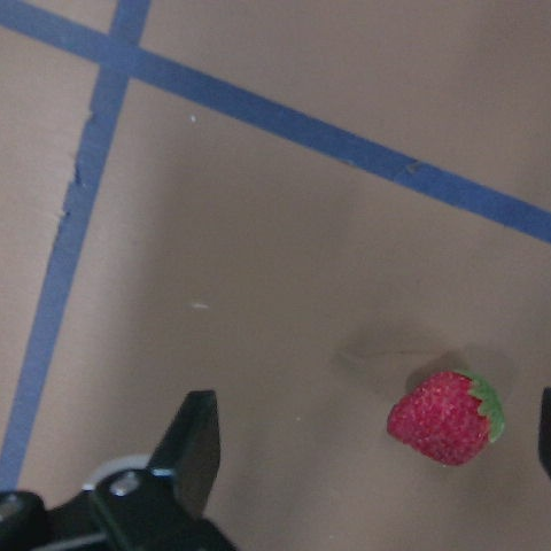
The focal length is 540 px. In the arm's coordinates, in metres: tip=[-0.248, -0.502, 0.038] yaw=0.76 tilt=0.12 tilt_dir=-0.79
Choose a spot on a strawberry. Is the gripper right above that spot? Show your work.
Strawberry: pixel (448, 419)
Spot straight below the gripper: (372, 342)
Error right in the image ≈ 0.025 m
Error up in the image ≈ -0.018 m
Image right, in the arm's axes = (cos(yaw), sin(yaw)) = (cos(0.76), sin(0.76)) = (0.725, 0.689)
Image up, in the arm's axes = (-sin(yaw), cos(yaw)) = (-0.689, 0.725)
Move = error right · image right + error up · image up = 0.025 · (0.725, 0.689) + (-0.018) · (-0.689, 0.725) = (0.031, 0.004) m
New position = tip + move = (-0.248, -0.502) + (0.031, 0.004) = (-0.217, -0.498) m
Distance to move = √(0.031² + 0.004²) = 0.031 m
Lined up (within 0.02 m)? 0.031 ≥ 0.02, so no
